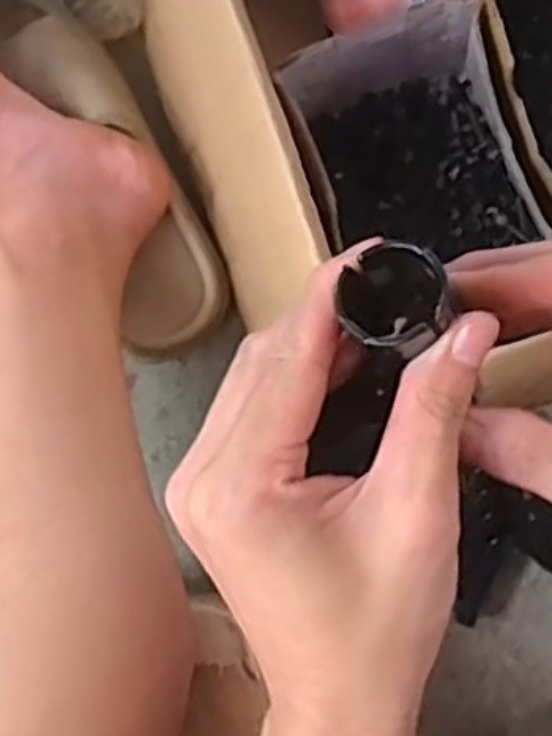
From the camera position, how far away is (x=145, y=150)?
20.37 inches

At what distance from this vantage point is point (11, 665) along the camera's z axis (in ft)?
1.263

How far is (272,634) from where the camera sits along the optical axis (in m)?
0.277

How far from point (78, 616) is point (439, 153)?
1.088ft

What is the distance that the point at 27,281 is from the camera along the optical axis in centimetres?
47.3

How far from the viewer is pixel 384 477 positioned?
264 millimetres

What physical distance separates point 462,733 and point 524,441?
356 mm

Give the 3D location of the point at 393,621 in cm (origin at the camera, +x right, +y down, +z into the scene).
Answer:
(3.3, 6.9, 25.9)

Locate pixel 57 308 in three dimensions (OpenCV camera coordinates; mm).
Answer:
(-111, -32, 474)

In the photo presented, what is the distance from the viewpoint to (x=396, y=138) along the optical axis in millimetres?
572

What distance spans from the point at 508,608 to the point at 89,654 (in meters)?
0.273

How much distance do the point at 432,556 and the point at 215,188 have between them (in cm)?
32.9

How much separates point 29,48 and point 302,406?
1.265ft

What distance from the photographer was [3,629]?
1.283ft

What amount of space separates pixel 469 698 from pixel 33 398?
1.050 feet

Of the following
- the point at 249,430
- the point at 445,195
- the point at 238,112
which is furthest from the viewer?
the point at 445,195

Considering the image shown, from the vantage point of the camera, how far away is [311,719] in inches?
10.92

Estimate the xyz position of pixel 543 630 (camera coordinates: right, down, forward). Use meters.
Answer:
(0.161, 0.156, 0.555)

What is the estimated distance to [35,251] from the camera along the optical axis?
0.479 m

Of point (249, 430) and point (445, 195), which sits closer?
point (249, 430)

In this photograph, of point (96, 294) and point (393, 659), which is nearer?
point (393, 659)

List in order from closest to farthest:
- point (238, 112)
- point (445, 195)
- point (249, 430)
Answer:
point (249, 430) → point (238, 112) → point (445, 195)

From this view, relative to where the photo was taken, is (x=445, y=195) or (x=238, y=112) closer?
(x=238, y=112)
